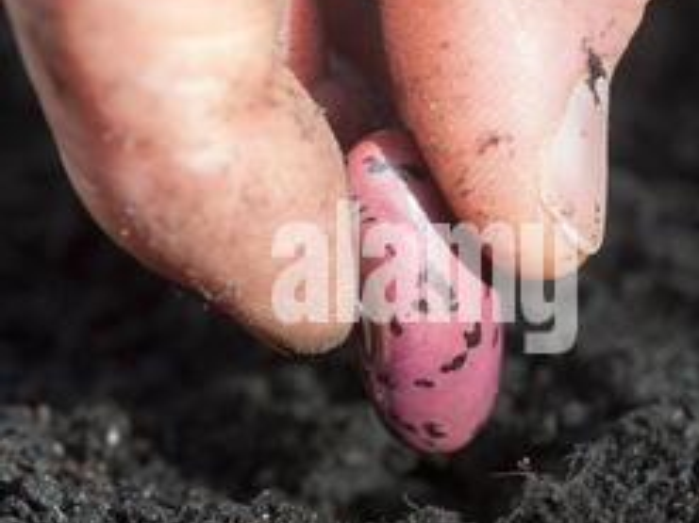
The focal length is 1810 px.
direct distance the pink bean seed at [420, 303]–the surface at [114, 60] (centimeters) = 3
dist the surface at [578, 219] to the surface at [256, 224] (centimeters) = 2
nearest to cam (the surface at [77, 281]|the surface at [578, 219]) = surface at [578, 219]
